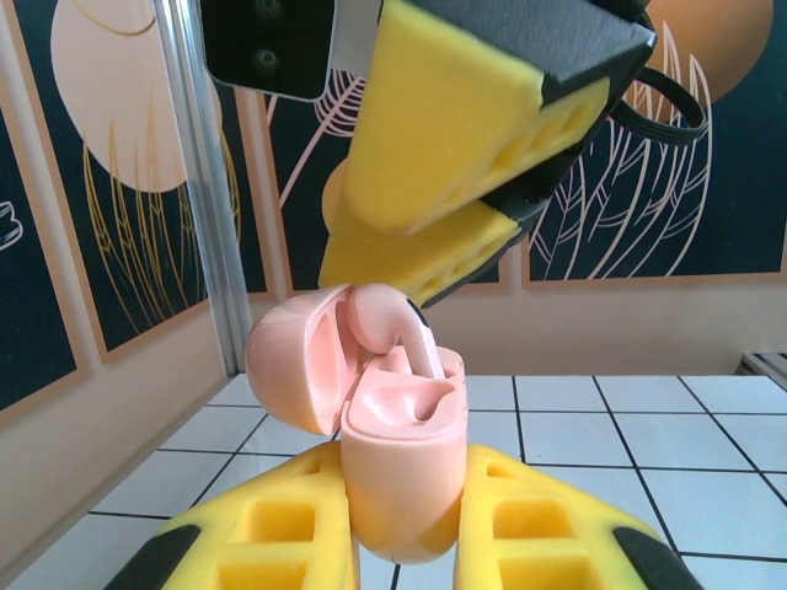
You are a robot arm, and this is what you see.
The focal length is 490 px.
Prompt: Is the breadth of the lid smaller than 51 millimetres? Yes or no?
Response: Yes.

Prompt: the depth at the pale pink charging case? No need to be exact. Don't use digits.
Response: Eighty-two millimetres.

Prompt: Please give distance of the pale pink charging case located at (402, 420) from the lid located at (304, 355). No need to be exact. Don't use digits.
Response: Twenty millimetres.

